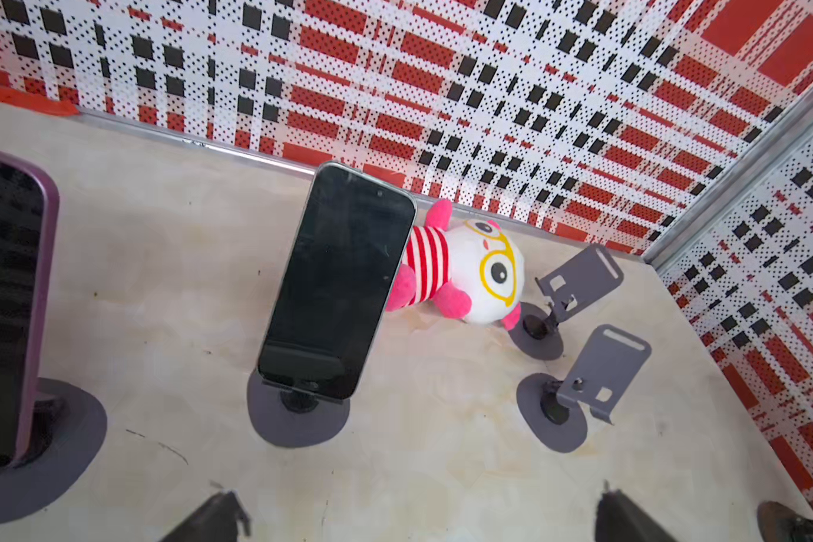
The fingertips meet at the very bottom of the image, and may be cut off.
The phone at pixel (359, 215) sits 0.20 m from the gripper's fingertips.
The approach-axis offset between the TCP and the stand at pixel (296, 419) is 0.19 m.
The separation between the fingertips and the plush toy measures 0.34 m.
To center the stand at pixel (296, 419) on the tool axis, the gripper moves 0.09 m to the left and 0.14 m down.
